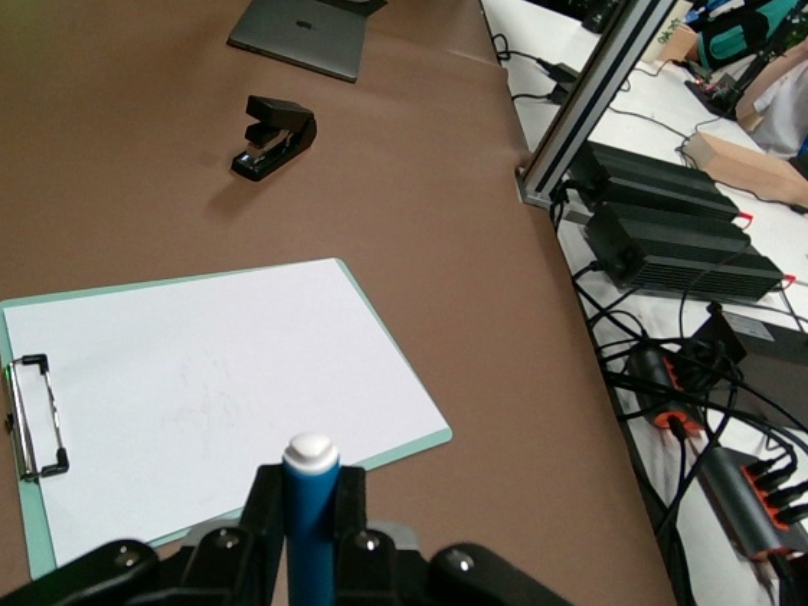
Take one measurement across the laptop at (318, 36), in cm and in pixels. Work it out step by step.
Actual span ≈ 21.0 cm
Edges: (243, 13), (361, 50)
Apparent span = √((361 - 243)² + (50 - 13)²) = 124 px
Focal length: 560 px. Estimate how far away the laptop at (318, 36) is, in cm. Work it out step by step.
Depth = focal length · actual span / apparent span = 560 · 21.0 / 124 = 94.8 cm
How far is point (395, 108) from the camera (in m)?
0.879
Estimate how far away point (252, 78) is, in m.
0.810
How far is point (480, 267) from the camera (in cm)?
64.6
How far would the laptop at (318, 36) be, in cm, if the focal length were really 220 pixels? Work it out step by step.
Depth = focal length · actual span / apparent span = 220 · 21.0 / 124 = 37.3 cm
